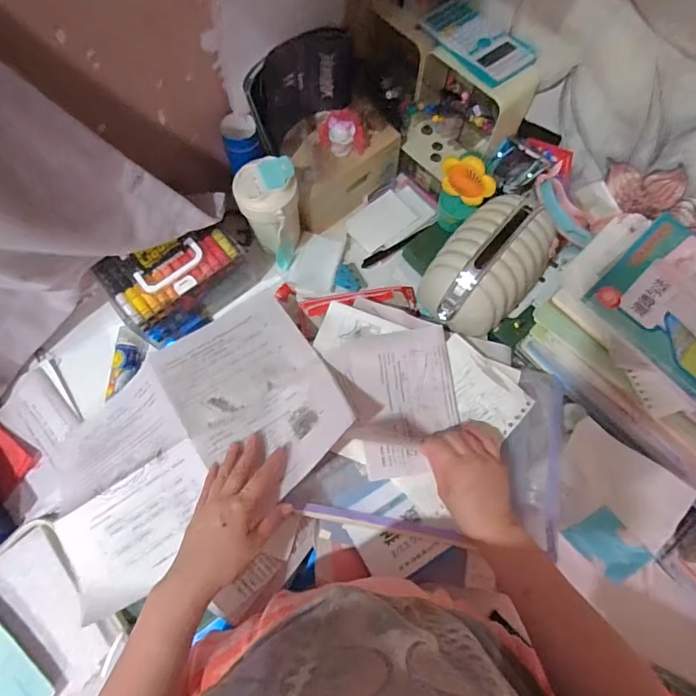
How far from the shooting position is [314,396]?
1.858 feet

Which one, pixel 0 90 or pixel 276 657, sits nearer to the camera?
pixel 276 657

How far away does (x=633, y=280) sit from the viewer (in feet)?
1.815

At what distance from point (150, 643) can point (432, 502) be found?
13.39 inches

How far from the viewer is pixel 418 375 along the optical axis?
0.607 meters

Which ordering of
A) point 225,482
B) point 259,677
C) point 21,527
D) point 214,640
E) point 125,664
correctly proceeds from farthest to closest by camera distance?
point 21,527 > point 225,482 > point 214,640 > point 125,664 > point 259,677

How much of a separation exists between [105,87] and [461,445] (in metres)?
0.582

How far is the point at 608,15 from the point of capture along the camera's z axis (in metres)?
0.514

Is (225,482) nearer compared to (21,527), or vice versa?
(225,482)

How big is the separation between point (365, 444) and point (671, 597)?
1.413 ft

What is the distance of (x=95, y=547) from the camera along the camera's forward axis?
53.5 cm

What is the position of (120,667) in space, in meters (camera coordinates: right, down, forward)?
(-0.188, 0.265, 0.368)

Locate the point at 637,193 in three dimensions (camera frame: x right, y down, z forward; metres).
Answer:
(0.400, -0.213, 0.612)

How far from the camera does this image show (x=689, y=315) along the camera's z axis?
53.9cm

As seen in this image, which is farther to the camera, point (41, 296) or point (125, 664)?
point (41, 296)

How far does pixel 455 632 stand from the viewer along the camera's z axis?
0.358 m

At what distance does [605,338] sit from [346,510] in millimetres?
386

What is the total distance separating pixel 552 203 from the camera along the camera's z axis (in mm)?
662

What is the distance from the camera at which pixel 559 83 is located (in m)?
0.599

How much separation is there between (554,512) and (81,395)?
26.90 inches

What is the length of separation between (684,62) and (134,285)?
715mm

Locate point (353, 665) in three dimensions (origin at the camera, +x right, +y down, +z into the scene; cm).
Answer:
(0.4, 20.9, 29.2)

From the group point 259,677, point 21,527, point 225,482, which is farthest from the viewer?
point 21,527
